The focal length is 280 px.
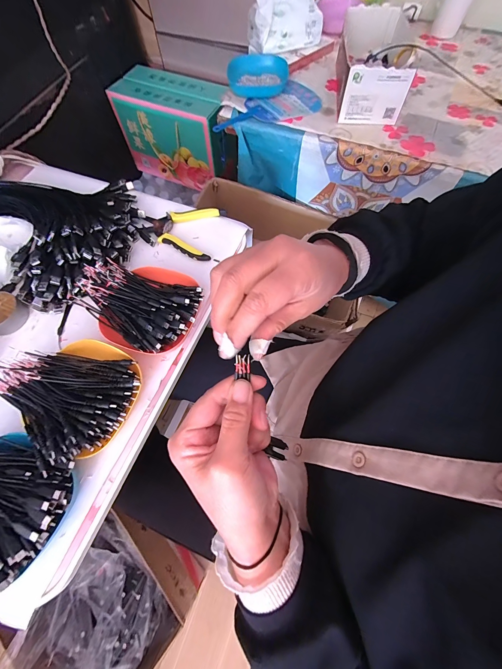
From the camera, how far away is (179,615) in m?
0.512

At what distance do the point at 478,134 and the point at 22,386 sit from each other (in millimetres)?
908

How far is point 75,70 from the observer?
690 mm

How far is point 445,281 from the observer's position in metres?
0.221

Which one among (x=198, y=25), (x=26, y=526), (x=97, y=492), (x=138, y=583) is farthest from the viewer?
(x=198, y=25)

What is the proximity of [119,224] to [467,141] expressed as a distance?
0.688 meters

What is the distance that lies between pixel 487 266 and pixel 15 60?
3.482 feet

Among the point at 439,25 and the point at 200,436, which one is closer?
the point at 200,436

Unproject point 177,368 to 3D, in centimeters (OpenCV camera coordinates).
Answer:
(-10.7, 5.0, 40.5)

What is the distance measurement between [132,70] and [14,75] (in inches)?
11.71

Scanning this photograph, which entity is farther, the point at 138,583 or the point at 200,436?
the point at 138,583

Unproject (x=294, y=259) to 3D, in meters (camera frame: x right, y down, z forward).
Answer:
(0.030, -0.051, 0.188)

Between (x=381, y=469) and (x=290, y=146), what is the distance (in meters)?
0.639

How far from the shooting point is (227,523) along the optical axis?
18.8 centimetres

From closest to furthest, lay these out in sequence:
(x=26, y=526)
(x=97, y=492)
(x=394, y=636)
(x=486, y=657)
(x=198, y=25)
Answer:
1. (x=486, y=657)
2. (x=394, y=636)
3. (x=26, y=526)
4. (x=97, y=492)
5. (x=198, y=25)

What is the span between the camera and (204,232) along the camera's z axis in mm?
501

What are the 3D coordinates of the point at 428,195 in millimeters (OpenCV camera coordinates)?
(374, -292, 583)

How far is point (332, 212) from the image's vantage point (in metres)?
0.711

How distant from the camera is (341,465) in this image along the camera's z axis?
0.238 m

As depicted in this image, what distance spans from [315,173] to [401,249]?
0.458 metres

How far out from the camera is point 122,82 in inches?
30.32

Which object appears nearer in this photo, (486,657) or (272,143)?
(486,657)

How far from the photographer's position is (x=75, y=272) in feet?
1.418
